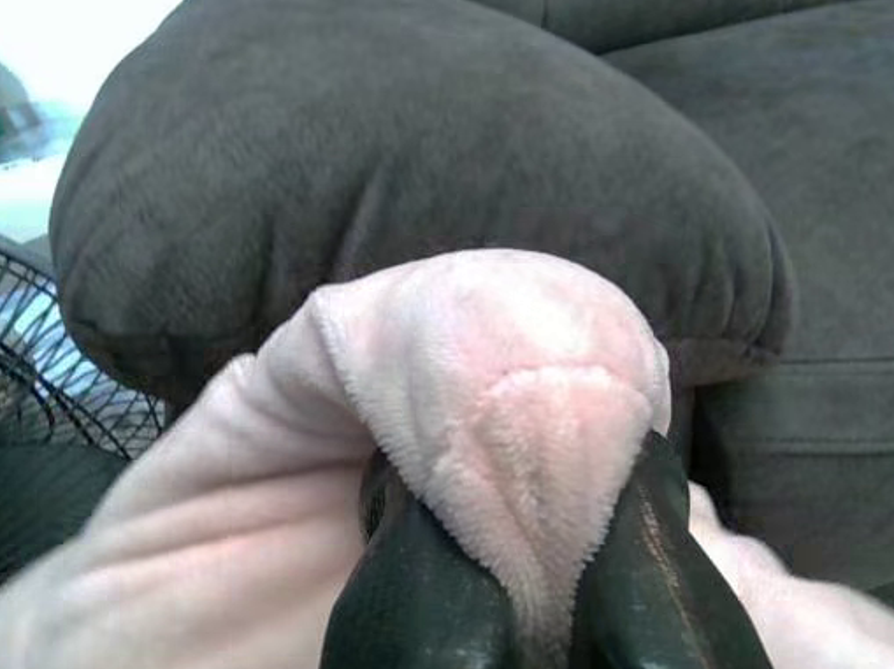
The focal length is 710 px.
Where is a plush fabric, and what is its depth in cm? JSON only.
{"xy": [302, 136], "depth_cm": 18.8}
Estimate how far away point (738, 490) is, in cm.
32.8
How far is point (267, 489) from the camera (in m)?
0.113
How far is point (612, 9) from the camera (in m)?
0.651
